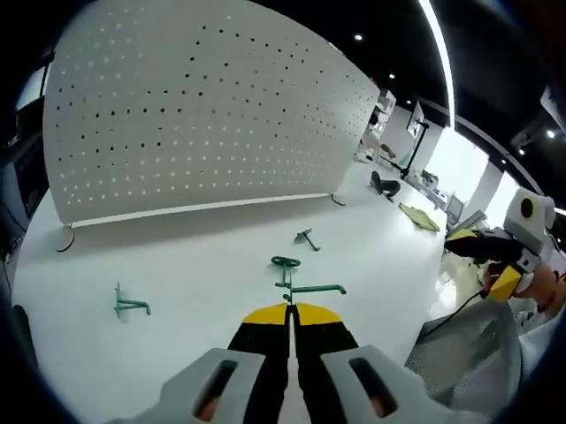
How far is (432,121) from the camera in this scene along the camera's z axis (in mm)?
3703

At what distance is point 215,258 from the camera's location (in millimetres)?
251

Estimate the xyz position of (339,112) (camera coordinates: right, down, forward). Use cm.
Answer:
(12.1, -24.2, 37.5)

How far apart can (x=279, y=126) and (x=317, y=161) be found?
0.512 ft

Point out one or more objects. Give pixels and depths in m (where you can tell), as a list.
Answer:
- white table (195,265): 0.228 m
- green hook assembly (302,290)
- white perforated mounting plate (203,115): 0.226 m

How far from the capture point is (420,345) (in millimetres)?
204

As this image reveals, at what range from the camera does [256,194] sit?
0.396 meters

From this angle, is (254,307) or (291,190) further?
(291,190)

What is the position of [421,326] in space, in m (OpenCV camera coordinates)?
(0.256, 0.210, 0.241)

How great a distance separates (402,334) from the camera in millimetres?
223

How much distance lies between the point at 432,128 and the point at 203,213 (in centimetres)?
616.1

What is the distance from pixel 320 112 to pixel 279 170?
0.509 feet

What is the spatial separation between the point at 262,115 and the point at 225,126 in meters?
0.066

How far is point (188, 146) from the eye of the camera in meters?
0.242

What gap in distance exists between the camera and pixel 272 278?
0.257 m

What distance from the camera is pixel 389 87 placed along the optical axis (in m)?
3.596

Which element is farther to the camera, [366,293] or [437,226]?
[437,226]

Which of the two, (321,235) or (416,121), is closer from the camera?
(321,235)
